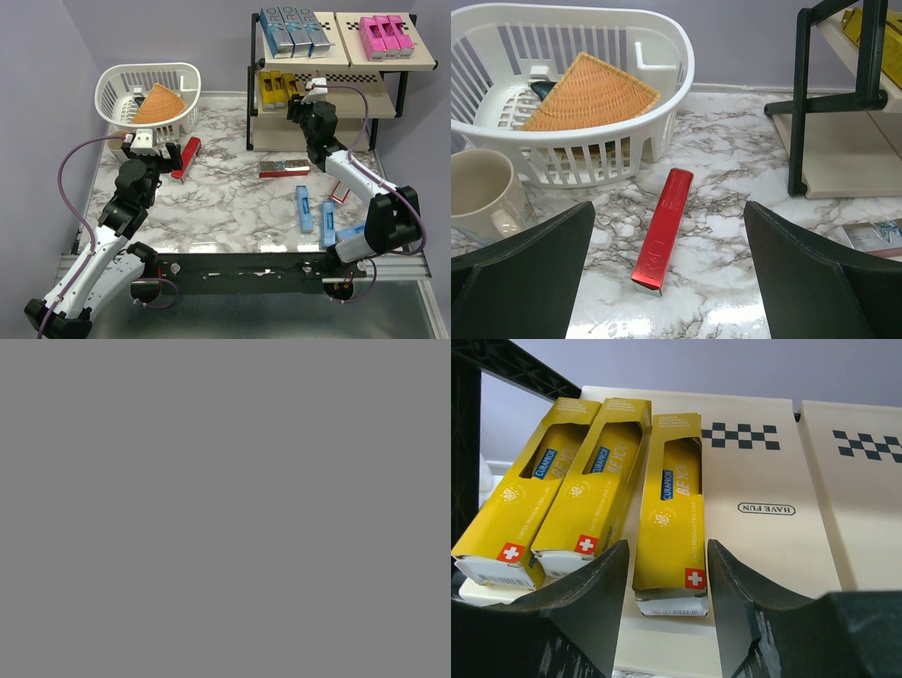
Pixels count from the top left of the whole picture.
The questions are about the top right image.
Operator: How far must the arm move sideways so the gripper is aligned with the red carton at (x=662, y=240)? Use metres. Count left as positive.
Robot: +0.015
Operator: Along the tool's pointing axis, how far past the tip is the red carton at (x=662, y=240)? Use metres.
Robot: 0.092
